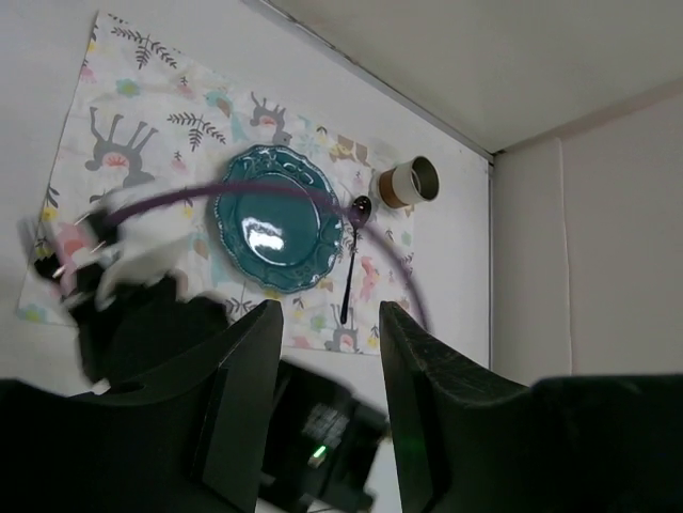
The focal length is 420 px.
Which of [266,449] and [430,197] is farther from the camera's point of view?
[430,197]

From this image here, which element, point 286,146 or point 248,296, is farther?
point 286,146

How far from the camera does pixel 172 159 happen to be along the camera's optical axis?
1.651 ft

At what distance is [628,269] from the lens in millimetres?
790

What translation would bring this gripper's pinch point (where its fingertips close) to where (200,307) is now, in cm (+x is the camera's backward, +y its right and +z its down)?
(-10.5, -8.2, 1.1)

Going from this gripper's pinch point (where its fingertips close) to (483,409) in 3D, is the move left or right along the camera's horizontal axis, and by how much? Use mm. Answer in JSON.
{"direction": "right", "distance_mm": 20}

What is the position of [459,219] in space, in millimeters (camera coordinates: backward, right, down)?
(-893, 246, -91)

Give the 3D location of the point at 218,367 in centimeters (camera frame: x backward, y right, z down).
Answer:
(-8.5, -2.6, 2.1)

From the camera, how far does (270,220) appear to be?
578mm

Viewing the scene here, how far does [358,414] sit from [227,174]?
370 millimetres

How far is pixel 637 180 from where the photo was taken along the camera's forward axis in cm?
80.9

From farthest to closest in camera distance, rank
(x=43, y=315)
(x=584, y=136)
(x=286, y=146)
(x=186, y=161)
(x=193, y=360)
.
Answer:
1. (x=584, y=136)
2. (x=286, y=146)
3. (x=186, y=161)
4. (x=43, y=315)
5. (x=193, y=360)

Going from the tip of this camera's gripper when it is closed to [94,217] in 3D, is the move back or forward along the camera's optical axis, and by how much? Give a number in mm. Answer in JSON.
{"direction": "forward", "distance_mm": 99}

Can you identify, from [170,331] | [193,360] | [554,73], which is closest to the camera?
[193,360]

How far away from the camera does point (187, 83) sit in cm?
52.7

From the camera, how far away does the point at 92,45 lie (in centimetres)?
46.0

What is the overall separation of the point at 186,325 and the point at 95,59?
387 millimetres

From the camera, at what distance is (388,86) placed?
0.799 m

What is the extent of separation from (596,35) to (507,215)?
0.421 meters

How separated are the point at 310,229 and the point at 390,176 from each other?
186 millimetres

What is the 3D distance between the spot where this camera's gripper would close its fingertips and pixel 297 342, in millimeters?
452

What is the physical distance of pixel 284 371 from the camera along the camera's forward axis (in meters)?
0.274

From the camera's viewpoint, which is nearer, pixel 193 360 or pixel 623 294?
pixel 193 360

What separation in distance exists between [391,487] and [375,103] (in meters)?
0.662

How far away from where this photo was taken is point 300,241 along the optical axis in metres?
0.605

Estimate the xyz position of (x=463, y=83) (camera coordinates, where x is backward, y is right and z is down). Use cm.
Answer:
(-80.4, 23.1, -34.5)

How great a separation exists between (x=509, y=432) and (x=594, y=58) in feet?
2.899
